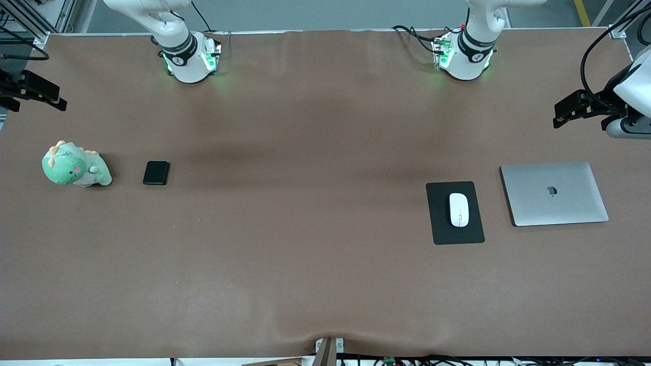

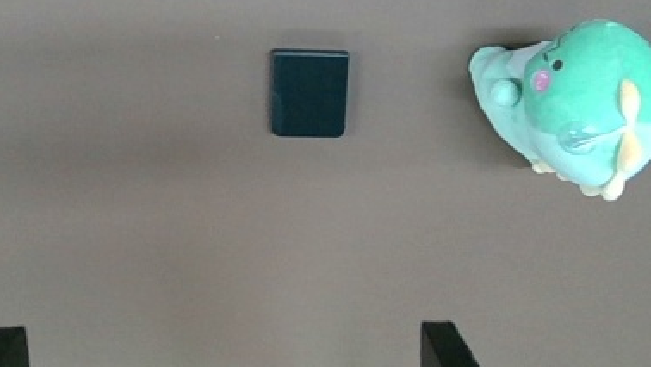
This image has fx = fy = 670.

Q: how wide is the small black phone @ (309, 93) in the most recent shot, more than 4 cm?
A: yep
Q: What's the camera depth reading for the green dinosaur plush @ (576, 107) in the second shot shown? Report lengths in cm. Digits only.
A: 47.1
